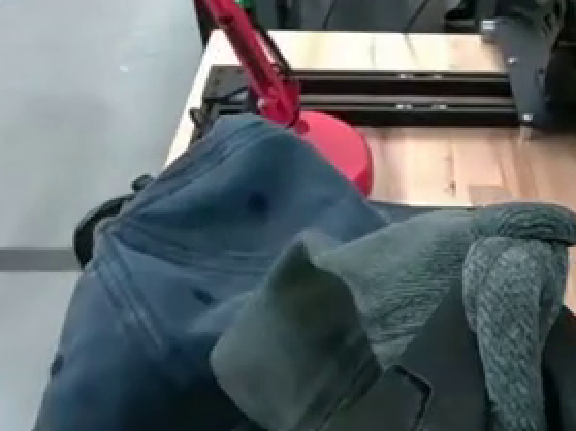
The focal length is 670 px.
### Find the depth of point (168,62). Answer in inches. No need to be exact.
92 inches.

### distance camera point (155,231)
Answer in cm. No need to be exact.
33 centimetres.

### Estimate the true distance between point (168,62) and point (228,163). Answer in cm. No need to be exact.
210 centimetres.

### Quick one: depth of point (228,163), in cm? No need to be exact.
33 centimetres.

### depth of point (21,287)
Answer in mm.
1692 millimetres.

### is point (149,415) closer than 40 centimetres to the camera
Yes.

